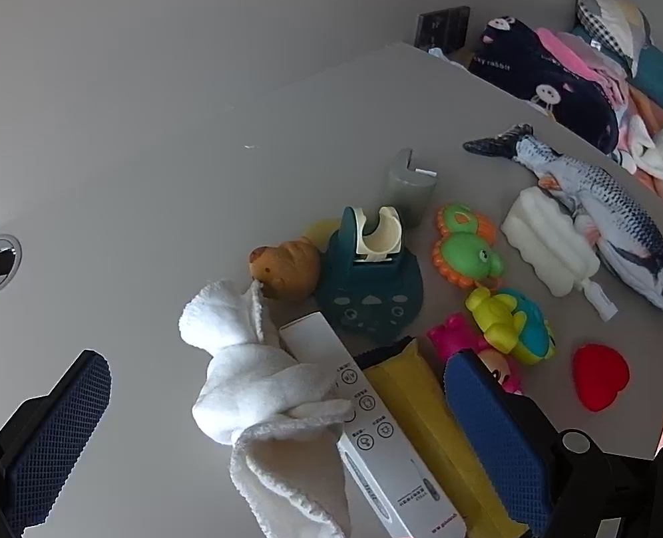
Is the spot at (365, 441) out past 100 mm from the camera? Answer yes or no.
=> Yes
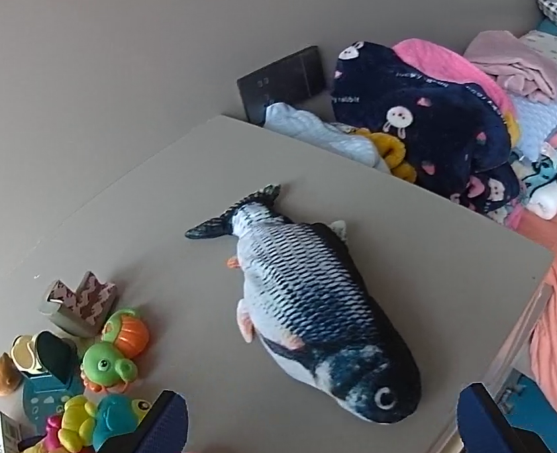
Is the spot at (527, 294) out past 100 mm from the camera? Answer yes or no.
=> Yes
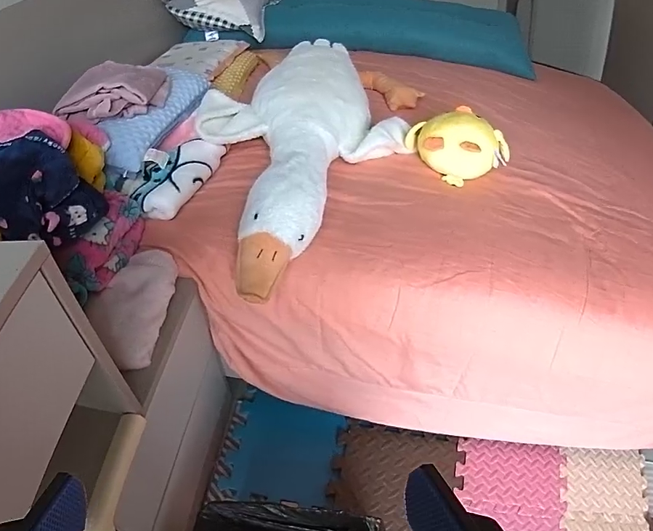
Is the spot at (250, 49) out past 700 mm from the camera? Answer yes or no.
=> Yes
